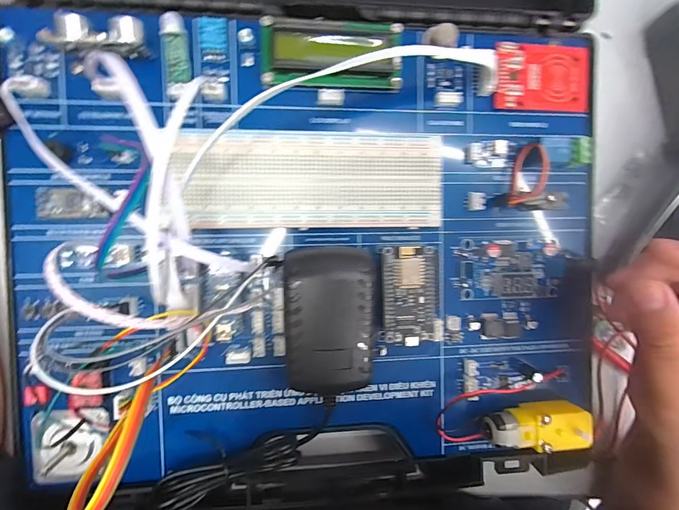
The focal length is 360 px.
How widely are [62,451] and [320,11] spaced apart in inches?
11.56

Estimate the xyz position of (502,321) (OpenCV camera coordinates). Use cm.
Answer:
(10.5, 4.3, 22.8)

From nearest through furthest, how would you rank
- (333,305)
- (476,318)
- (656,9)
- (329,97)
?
(333,305) → (329,97) → (476,318) → (656,9)

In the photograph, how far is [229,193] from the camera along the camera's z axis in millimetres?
201

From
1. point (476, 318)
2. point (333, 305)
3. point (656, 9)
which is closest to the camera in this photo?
point (333, 305)

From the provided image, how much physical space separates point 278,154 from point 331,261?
0.070 m

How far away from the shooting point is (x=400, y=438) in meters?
0.226

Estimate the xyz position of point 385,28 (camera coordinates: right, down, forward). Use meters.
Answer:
(0.027, -0.132, 0.207)

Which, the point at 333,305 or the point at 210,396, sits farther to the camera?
the point at 210,396

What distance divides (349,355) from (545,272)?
142 mm

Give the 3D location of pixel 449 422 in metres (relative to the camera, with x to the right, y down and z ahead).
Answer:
(0.071, 0.108, 0.230)

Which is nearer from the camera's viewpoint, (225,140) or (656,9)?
(225,140)

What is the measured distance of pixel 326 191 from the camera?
0.207 m

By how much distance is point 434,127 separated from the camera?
222mm

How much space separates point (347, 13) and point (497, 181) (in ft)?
0.454

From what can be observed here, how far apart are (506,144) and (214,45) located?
7.27 inches

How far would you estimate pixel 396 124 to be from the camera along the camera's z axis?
0.220 metres

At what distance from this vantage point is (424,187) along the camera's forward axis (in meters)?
0.214

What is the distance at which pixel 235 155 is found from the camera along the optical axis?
0.658 ft

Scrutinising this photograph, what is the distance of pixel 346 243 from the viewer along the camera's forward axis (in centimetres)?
22.1

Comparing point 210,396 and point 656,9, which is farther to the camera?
point 656,9

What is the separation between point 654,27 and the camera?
26.0cm

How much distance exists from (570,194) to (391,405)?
0.178m
